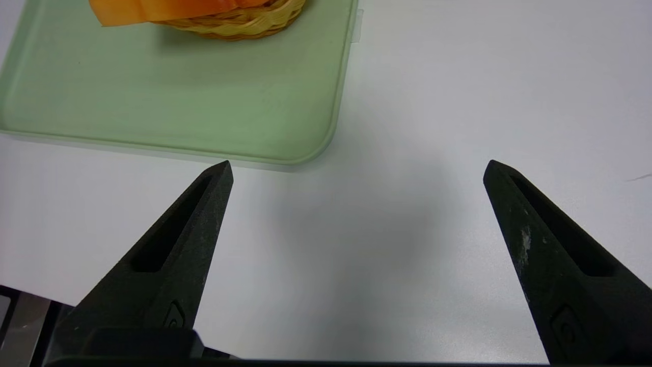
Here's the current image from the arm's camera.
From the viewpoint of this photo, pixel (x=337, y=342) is 22.3 centimetres away.
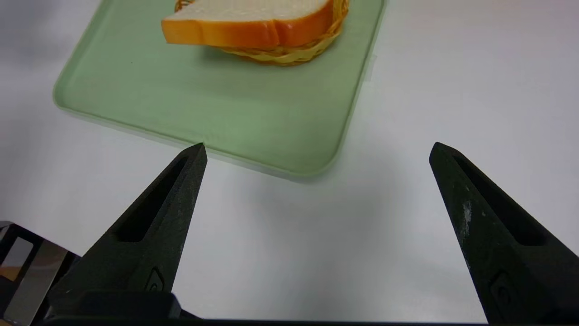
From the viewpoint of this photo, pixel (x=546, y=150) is 22.6 centimetres away.
